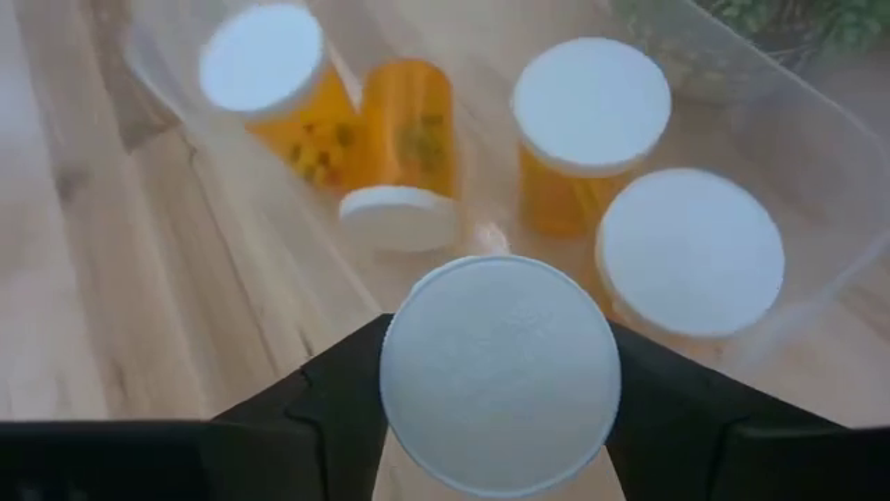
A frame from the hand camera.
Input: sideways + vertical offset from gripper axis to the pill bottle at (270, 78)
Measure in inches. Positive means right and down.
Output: (-2.8, -2.3)
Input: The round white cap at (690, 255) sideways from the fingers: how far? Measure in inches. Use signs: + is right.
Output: 2.0
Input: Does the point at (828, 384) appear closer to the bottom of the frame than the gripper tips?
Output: yes
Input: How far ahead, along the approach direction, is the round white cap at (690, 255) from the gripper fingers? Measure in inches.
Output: 0.4
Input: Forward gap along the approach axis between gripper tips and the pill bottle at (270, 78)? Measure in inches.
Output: 2.8
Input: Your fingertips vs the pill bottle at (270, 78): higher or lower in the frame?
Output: lower
